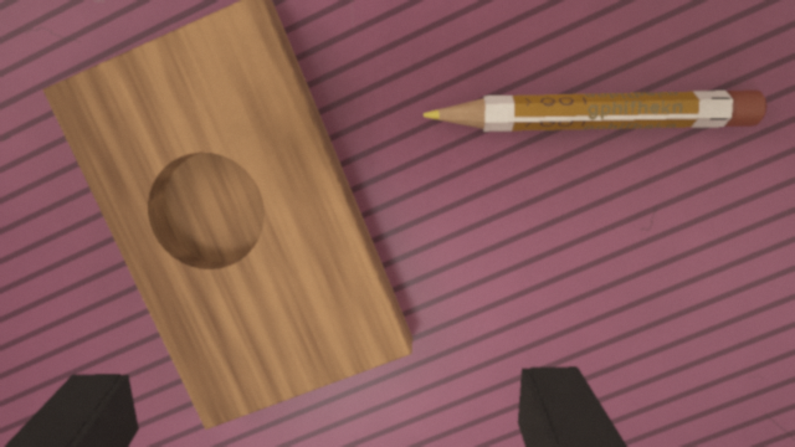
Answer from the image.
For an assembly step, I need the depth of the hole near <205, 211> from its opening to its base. 0.4 inches
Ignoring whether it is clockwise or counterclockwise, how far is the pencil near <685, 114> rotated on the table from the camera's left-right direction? 1°
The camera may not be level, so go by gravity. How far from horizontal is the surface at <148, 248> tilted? 0°
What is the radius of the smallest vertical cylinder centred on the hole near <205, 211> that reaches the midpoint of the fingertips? 2.0 inches
